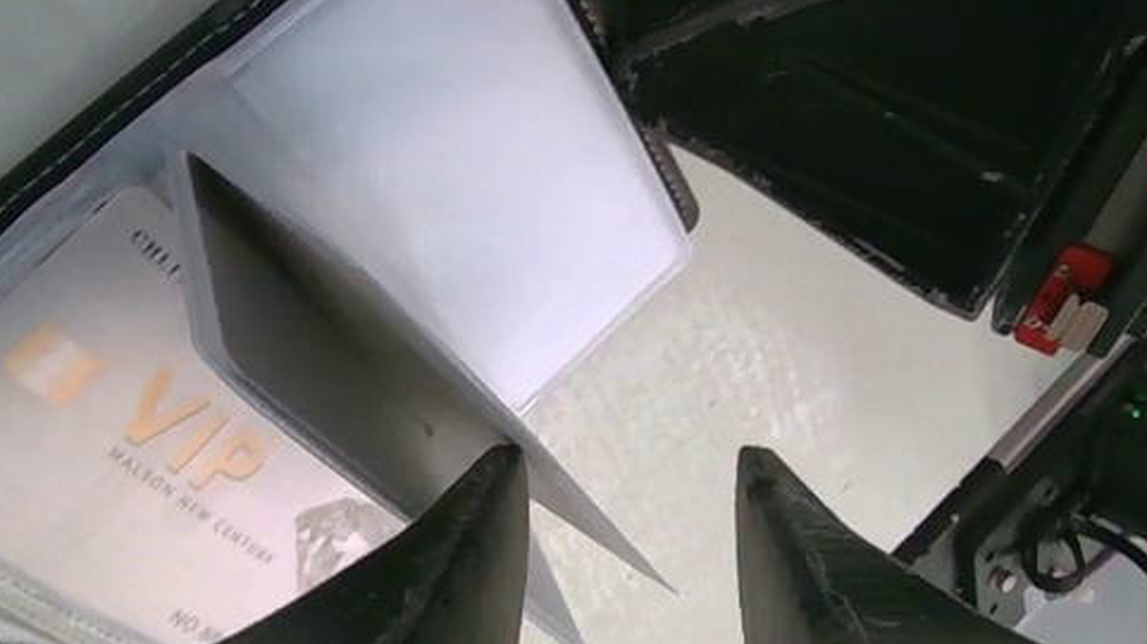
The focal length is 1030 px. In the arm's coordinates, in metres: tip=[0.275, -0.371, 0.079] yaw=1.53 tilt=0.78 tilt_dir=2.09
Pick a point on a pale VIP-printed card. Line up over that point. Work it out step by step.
Pale VIP-printed card: at (67, 442)
Going straight down, the gripper lands at: (428, 328)
Error right in the picture ≈ -0.061 m
Error up in the picture ≈ -0.003 m
Picture right, in the arm's axes = (cos(yaw), sin(yaw)) = (cos(1.53), sin(1.53)) = (0.041, 0.999)
Picture up, in the arm's axes = (-sin(yaw), cos(yaw)) = (-0.999, 0.041)
Move = error right · picture right + error up · picture up = -0.061 · (0.041, 0.999) + (-0.003) · (-0.999, 0.041) = (0.000, -0.061) m
New position = tip + move = (0.275, -0.371) + (0.000, -0.061) = (0.275, -0.432) m
Distance to move = √(0.000² + (-0.061)²) = 0.061 m
Lined up before moving (within 0.02 m)? 0.061 ≥ 0.02, so no
